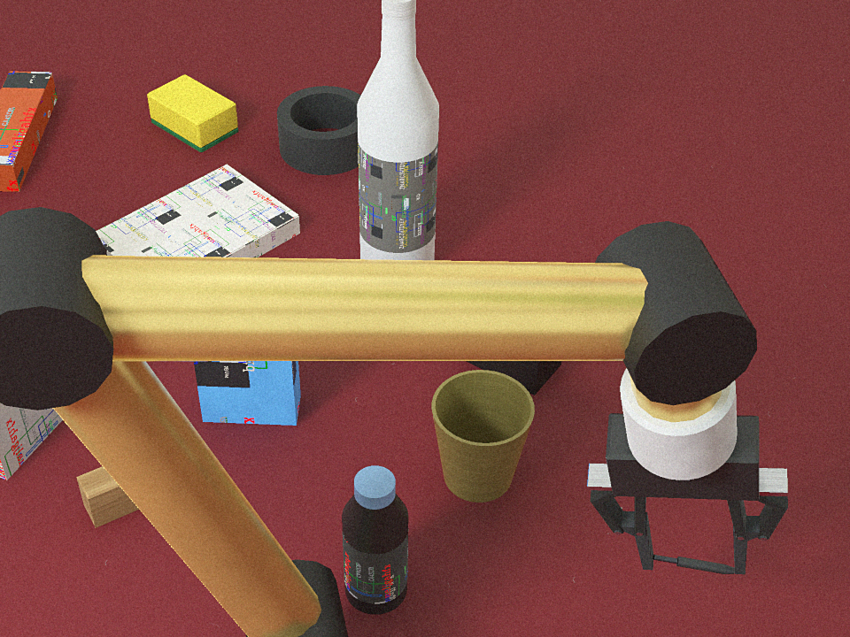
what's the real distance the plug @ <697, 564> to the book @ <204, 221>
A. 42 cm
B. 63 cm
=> B
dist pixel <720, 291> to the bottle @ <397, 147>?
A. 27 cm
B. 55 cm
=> B
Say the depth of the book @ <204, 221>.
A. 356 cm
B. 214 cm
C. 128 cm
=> C
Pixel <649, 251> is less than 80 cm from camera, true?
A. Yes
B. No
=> A
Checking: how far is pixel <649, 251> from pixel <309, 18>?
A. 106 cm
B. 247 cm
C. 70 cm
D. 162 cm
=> A
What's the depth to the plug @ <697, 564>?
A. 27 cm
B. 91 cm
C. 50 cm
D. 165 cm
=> B
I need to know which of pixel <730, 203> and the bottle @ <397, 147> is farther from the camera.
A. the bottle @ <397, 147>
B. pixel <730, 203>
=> B
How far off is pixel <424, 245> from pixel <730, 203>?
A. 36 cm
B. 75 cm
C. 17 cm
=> A
